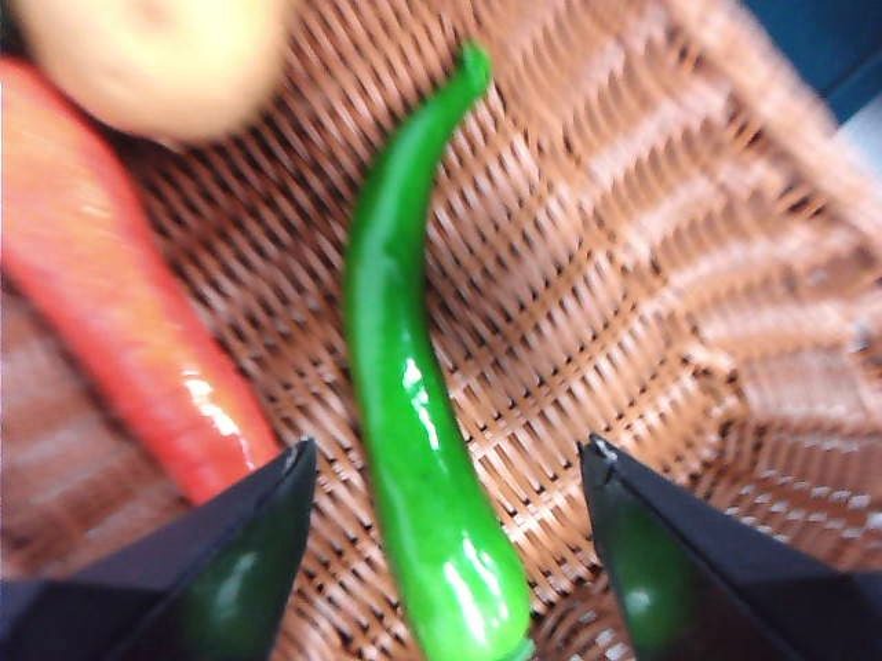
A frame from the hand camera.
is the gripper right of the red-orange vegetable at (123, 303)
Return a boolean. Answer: True
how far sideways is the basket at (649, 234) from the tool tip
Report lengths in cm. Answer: Roughly 5.5 centimeters to the right for the basket at (649, 234).
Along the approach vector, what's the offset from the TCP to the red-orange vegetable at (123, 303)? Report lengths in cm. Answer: Looks like 2.5 centimeters.
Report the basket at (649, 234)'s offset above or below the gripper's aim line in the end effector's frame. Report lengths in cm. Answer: The gripper's vertical error to the basket at (649, 234), expressed in its own frame, is 3.6 centimeters up.
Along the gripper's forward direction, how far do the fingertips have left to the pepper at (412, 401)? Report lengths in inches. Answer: Something like 0.8 inches.
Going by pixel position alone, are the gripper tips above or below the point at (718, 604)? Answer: In the 2D image, the gripper tips are above the point at (718, 604).
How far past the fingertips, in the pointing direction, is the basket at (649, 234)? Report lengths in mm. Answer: Something like 56 millimeters.
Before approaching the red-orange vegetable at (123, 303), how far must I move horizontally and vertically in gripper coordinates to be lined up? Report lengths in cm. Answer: In the end effector's frame, pointing the fingers straight at the red-orange vegetable at (123, 303) calls for a shift of 7.6 centimeters to the left and 2.6 centimeters up.
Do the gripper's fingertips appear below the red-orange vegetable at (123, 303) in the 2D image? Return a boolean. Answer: True.
